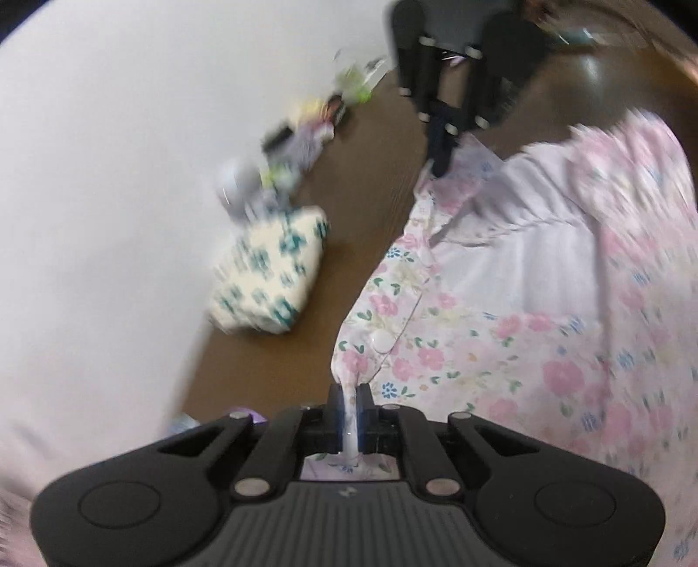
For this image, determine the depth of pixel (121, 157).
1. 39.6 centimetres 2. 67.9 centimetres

1. 39.6 centimetres

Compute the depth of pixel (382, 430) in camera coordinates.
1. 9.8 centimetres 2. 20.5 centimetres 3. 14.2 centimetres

1. 9.8 centimetres

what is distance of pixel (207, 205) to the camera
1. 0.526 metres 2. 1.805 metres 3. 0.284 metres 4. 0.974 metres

1. 0.526 metres

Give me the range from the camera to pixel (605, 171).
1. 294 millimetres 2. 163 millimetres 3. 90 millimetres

2. 163 millimetres

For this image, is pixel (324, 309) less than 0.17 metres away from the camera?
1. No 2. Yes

1. No

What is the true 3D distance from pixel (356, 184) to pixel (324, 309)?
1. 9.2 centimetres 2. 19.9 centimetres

2. 19.9 centimetres

